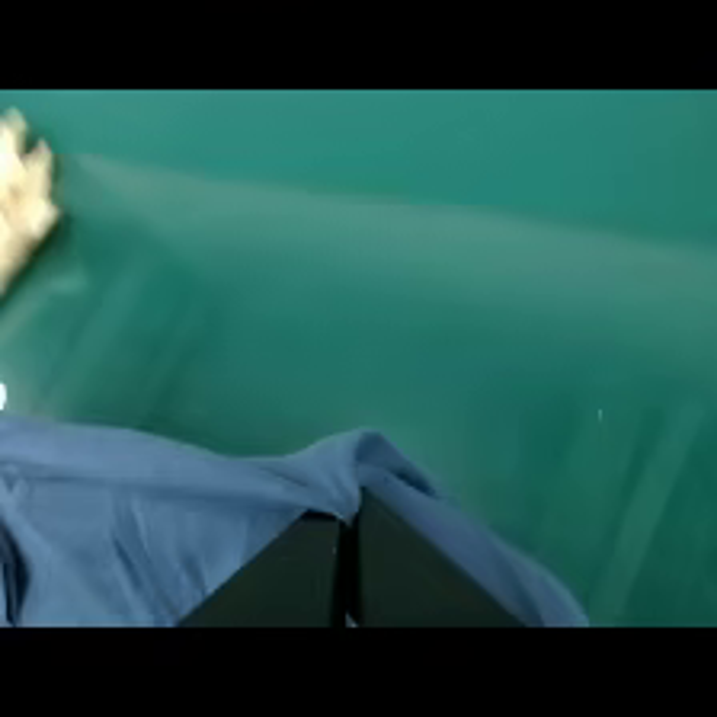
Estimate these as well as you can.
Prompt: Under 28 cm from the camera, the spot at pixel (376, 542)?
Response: Yes.

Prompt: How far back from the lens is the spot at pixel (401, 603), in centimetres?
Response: 11.3 cm.

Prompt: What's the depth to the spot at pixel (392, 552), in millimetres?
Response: 131 mm.

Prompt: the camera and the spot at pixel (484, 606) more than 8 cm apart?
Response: Yes.

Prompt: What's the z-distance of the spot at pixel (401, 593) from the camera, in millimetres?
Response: 116 mm.

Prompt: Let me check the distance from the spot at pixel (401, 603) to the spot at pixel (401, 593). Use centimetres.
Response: 0.3 cm.

